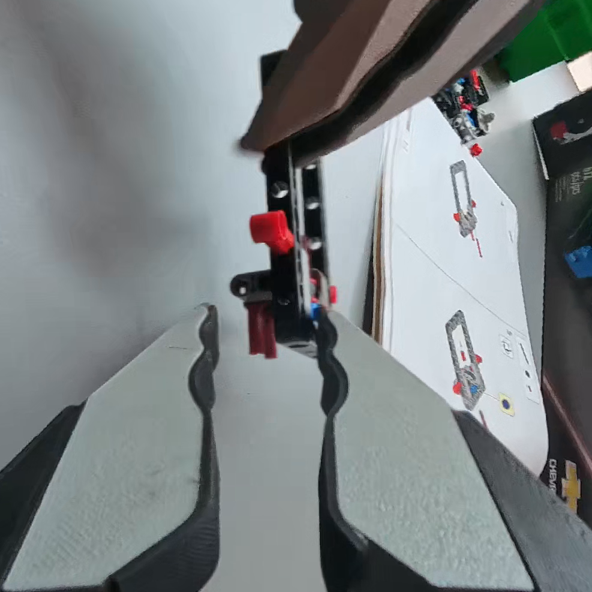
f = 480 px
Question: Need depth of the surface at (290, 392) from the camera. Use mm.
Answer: 215 mm

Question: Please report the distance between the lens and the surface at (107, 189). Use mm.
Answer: 177 mm

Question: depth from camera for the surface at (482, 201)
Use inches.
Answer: 16.7 in

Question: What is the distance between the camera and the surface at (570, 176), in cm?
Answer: 54.9 cm

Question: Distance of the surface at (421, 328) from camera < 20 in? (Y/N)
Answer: Y

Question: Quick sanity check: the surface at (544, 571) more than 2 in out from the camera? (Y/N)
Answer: Y

